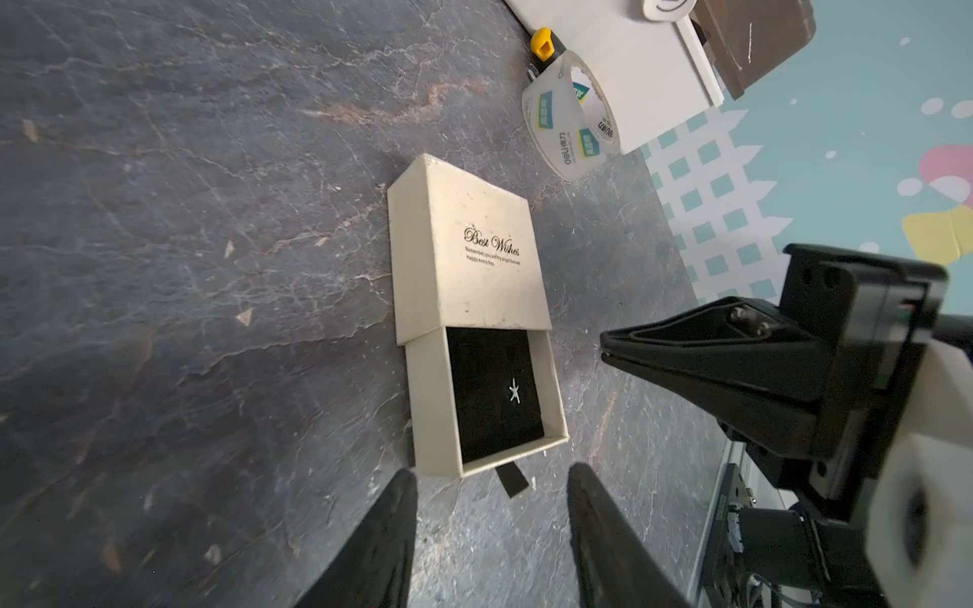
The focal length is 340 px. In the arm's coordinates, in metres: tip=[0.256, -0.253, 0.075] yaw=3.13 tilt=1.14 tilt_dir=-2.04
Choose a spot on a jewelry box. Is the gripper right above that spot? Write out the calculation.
Jewelry box: pixel (469, 252)
Going straight down, the gripper lands at: (379, 486)
Gap right in the image ≈ 0.011 m
Gap up in the image ≈ 0.093 m
Image right, in the arm's axes = (cos(yaw), sin(yaw)) = (cos(3.13), sin(3.13)) = (-1.000, 0.012)
Image up, in the arm's axes = (-sin(yaw), cos(yaw)) = (-0.012, -1.000)
Move = gap right × image right + gap up × image up = 0.011 × (-1.000, 0.012) + 0.093 × (-0.012, -1.000) = (-0.012, -0.093) m
Target = tip + move = (0.256, -0.253) + (-0.012, -0.093) = (0.244, -0.346) m
Distance to move = √((-0.012)² + (-0.093)²) = 0.094 m
Lined up (within 0.02 m)? 0.094 ≥ 0.02, so no
